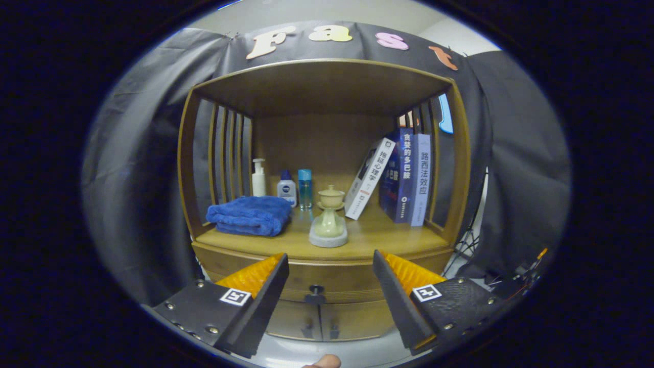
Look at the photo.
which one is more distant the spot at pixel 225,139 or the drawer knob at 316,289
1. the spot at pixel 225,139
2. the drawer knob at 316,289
1
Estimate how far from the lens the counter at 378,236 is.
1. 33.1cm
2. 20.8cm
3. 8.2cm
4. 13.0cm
1
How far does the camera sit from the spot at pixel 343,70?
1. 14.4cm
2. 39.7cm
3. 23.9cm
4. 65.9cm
3
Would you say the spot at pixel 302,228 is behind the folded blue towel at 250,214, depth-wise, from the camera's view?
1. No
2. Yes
2
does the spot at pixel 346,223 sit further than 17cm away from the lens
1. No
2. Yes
2
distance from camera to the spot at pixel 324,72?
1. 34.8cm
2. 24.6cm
2
